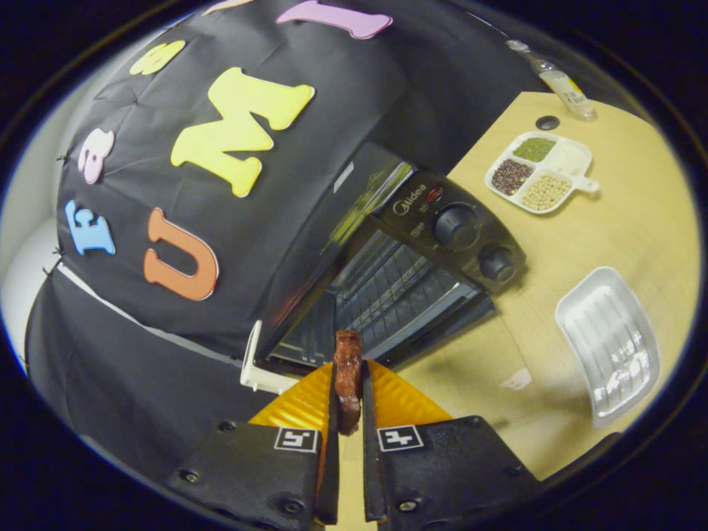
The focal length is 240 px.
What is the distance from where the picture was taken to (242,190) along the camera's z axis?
0.535 metres

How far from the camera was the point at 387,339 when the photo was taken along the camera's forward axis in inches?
12.36

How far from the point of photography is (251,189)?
1.758 feet

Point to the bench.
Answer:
[617, 236]

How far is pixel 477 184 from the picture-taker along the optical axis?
0.364 meters

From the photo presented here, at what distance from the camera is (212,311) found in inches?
27.81

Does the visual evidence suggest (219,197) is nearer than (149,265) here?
Yes

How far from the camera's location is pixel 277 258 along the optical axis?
0.632 metres

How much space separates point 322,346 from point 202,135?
0.655 m

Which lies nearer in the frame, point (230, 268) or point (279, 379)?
point (279, 379)

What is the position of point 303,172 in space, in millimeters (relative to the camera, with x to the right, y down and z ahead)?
(-120, -256, 522)

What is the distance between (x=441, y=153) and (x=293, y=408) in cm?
62.3

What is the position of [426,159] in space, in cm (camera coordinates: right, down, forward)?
(17.8, -29.8, 50.9)

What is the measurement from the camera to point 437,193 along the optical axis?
0.148 meters

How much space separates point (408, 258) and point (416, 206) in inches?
8.86

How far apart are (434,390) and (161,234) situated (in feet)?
2.734

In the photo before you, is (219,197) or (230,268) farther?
(230,268)

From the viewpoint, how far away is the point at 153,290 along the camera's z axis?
0.653 meters

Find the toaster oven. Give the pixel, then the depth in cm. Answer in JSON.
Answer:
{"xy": [389, 272], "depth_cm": 39.9}
